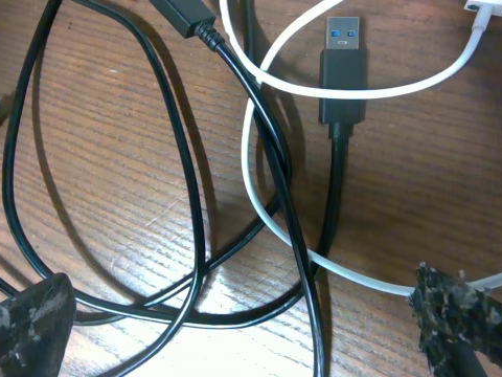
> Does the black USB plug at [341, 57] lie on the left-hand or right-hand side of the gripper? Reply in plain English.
Relative to the end effector, the black USB plug at [341, 57] falls on the right.
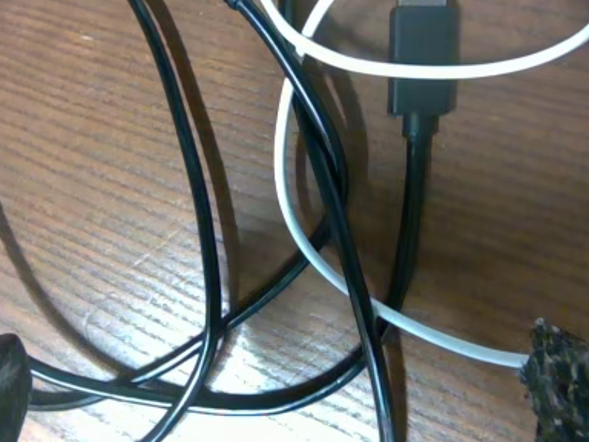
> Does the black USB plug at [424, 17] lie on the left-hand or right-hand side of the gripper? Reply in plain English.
Relative to the end effector, the black USB plug at [424, 17] falls on the right.
